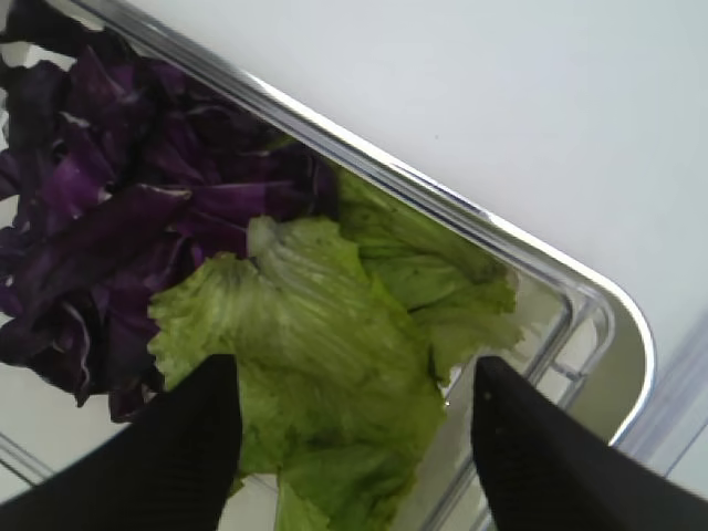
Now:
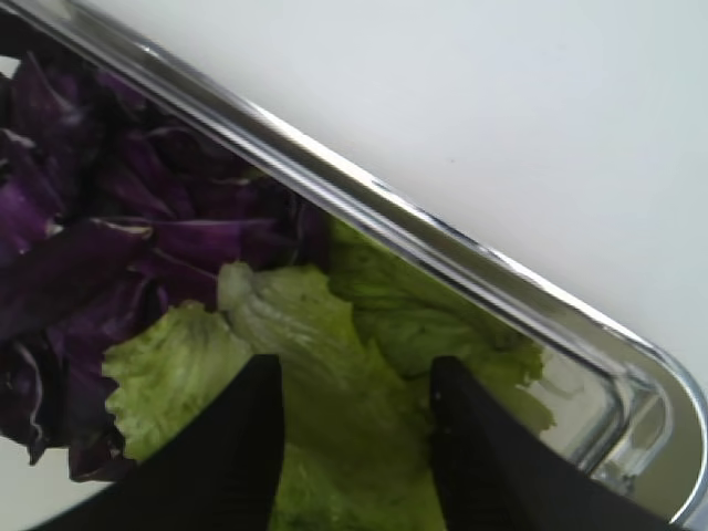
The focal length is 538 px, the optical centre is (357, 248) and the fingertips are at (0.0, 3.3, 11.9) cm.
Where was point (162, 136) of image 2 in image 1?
[198, 115]
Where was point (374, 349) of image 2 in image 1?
[376, 279]
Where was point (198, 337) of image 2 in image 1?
[231, 281]
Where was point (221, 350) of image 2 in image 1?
[251, 289]
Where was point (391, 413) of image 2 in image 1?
[392, 330]
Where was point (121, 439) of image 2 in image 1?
[159, 379]
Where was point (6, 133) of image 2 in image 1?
[64, 115]
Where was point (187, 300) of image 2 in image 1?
[220, 251]
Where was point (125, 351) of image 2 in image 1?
[167, 297]
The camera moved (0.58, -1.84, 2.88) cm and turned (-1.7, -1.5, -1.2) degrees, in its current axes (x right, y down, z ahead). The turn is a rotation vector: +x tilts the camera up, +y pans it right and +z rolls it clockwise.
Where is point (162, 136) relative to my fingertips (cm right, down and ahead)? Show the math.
In image 1: (198, 115)
Lens distortion: small
Corrected for the turn = (198, 115) rotated by (1.7, 1.5, 1.2) degrees = (215, 96)
Shift in x = 215 - 162 = 53 px
Pixels from centre = 215 - 357 = -142 px
Depth = (focal length · move right - pixels from centre · move ahead) / shift = (538 · 0.58 - (-142) · 2.88) / 53 = (312.04 - (-408.96)) / 53 = 721 / 53 = 13.6 cm
Right of the camera = (x - centre x) · depth / focal length = (162 - 357) · 13.6 / 538 = -4.9 cm
Down from the camera = (y - centre y) · depth / focal length = (136 - 248) · 13.6 / 538 = -2.8 cm
Offset = (right, down, depth) - fingertips = (-4.9, -2.8, 13.6) - (0.0, 3.3, 11.9) = (-4.9, -6.1, 1.7) cm
Between the fingers? no
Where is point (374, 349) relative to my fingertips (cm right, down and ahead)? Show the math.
In image 1: (376, 279)
Lens distortion: small
Corrected for the turn = (376, 279) rotated by (1.7, 1.5, 1.2) degrees = (390, 264)
Shift in y = 264 - 349 = -85 px
Pixels from centre = 264 - 248 = 16 px
Depth = (focal length · move down - pixels from centre · move ahead) / shift = (538 · (-1.84) - 16 · 2.88) / (-85) = (-989.92 - 46.08) / (-85) = -1036 / (-85) = 12.2 cm
Right of the camera = (x - centre x) · depth / focal length = (374 - 357) · 12.2 / 538 = 0.4 cm
Down from the camera = (y - centre y) · depth / focal length = (349 - 248) · 12.2 / 538 = 2.3 cm
Offset = (right, down, depth) - fingertips = (0.4, 2.3, 12.2) - (0.0, 3.3, 11.9) = (0.4, -1.0, 0.3) cm
Between the fingers? maybe
